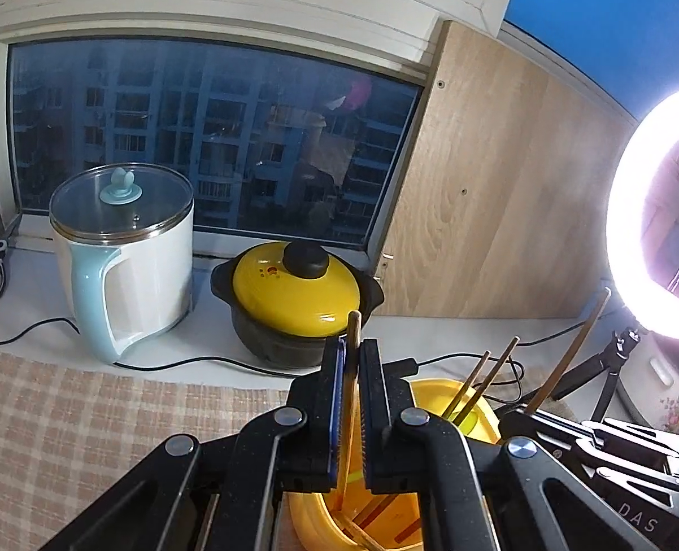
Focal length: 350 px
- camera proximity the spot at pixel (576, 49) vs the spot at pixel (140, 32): the spot at pixel (140, 32)
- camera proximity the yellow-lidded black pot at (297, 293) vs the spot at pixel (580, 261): the yellow-lidded black pot at (297, 293)
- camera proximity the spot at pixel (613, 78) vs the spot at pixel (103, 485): the spot at pixel (103, 485)
